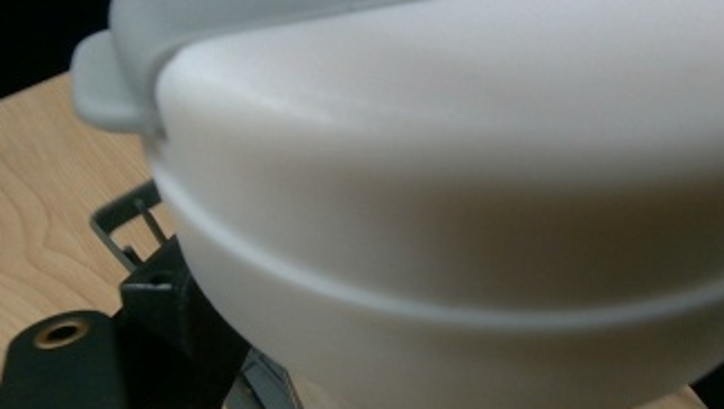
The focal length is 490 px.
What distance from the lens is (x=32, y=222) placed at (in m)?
0.317

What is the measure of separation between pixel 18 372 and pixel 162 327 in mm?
17

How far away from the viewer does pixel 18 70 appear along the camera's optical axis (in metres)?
0.586

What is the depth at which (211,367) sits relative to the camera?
7.7 centimetres

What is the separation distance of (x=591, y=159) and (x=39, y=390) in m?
0.063

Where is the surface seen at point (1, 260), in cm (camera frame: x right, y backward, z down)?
(-21.0, -29.8, 3.2)

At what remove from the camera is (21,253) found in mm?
300

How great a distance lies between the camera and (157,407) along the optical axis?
76 millimetres

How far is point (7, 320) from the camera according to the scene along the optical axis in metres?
0.267

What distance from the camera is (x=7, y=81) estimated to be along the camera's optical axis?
0.584m

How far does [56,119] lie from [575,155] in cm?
44.6

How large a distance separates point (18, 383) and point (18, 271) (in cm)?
27.8

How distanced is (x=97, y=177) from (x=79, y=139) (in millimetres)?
54

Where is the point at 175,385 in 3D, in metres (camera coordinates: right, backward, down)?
(-0.028, -0.075, 0.027)

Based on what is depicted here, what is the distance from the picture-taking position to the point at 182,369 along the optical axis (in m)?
0.074

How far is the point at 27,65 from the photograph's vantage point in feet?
1.934

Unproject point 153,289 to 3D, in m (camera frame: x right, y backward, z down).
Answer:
(-0.029, -0.070, 0.012)
